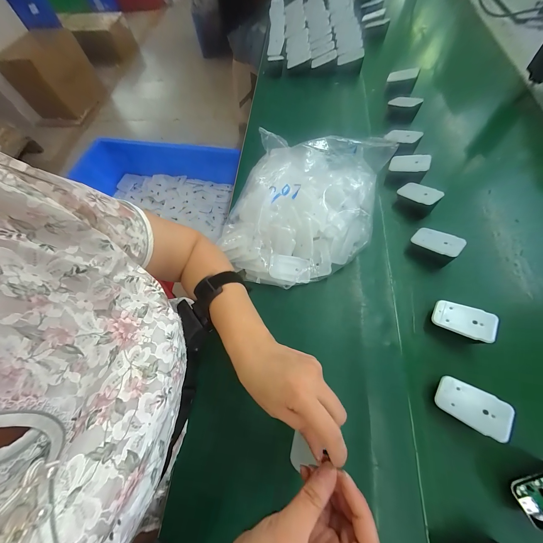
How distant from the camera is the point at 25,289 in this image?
0.482 feet

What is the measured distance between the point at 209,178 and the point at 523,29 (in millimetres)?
968

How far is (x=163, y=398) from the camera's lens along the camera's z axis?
0.674 ft

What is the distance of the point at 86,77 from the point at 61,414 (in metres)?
2.296

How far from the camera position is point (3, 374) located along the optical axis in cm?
12.4

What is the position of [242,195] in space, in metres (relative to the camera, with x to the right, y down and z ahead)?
(-0.056, -0.146, 0.446)

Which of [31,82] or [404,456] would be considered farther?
[31,82]

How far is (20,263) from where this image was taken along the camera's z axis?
0.153 meters

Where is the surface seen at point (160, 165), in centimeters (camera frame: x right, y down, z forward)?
(-38.4, -37.0, 80.5)

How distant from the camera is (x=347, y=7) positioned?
2.235ft

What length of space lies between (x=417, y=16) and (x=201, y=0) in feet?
4.571

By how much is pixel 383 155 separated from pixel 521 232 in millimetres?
267

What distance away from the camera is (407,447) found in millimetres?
285

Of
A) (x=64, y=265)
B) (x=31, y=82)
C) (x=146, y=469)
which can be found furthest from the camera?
(x=31, y=82)

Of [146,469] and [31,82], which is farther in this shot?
[31,82]

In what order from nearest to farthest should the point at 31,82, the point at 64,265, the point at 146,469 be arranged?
the point at 64,265 → the point at 146,469 → the point at 31,82

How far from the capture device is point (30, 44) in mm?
1372

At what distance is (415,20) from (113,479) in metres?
1.789

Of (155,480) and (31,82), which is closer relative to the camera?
(155,480)

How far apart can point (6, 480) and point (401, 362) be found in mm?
380

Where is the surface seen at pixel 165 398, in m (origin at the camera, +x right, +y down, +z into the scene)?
(-0.095, 0.114, 0.208)

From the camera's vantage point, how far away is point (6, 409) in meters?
0.120

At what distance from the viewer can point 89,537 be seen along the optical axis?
145 mm
